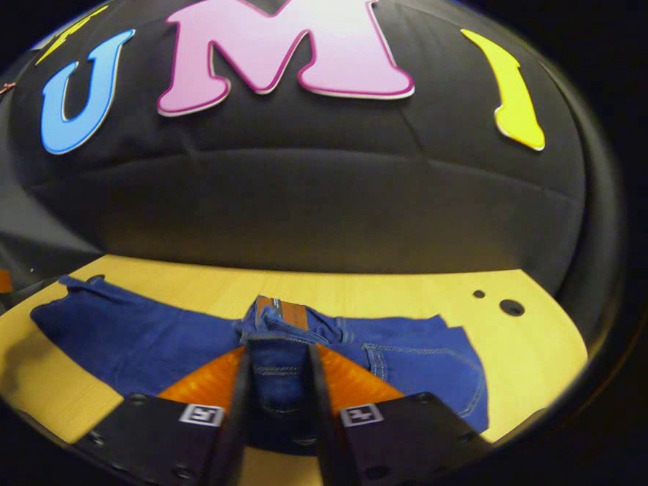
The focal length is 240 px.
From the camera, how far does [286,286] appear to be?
39.9cm

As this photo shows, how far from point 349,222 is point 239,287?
228mm

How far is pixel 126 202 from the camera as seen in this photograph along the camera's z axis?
0.32 m

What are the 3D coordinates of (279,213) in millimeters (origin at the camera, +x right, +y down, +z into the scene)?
(-68, -51, 349)

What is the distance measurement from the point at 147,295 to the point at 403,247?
471 millimetres

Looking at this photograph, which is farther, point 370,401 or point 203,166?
point 203,166

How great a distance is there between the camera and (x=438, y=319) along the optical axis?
0.28m

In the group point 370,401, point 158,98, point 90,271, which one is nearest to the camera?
point 370,401

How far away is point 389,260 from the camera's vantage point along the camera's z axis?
409 mm

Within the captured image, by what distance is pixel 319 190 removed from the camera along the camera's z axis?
1.060 feet

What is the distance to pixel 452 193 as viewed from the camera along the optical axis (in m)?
0.32

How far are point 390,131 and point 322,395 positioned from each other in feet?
1.04

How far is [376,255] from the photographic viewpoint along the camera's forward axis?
40.0cm

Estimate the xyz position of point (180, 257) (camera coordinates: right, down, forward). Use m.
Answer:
(-0.297, 0.034, 0.421)

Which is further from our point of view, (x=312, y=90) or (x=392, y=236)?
(x=392, y=236)

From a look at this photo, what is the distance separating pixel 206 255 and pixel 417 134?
0.43 meters

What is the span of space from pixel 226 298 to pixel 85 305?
0.28m

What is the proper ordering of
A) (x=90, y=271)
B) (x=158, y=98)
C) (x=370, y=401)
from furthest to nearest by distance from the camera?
(x=90, y=271) → (x=158, y=98) → (x=370, y=401)

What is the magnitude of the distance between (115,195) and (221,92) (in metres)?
0.31

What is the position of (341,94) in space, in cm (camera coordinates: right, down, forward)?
(3.3, -20.9, 23.8)

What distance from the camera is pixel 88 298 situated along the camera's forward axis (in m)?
0.25

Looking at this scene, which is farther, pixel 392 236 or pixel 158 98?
pixel 392 236

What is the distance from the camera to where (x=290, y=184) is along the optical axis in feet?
1.04
